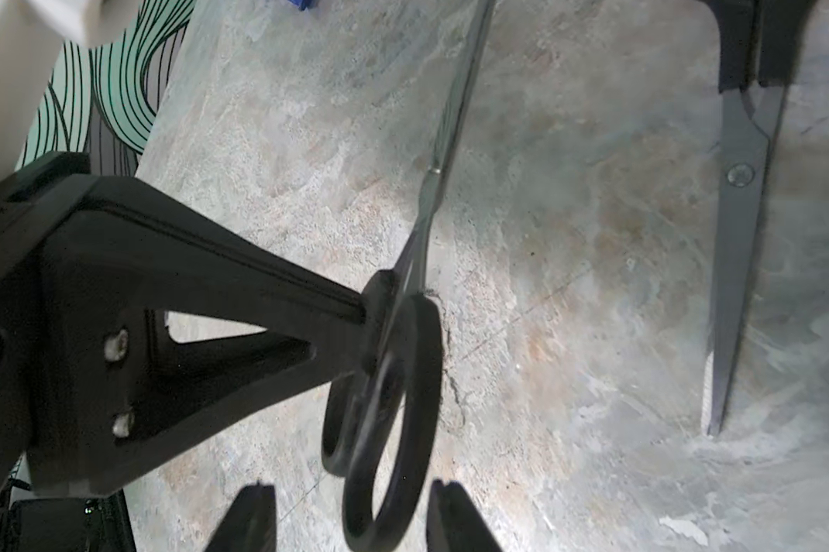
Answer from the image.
lateral move to align with the scissors located at (758, 1) = 120 millimetres to the right
axial distance tip to the scissors located at (758, 1) = 99 millimetres
Wrist camera up/down from the tool axis toward the scissors located at (758, 1) = up
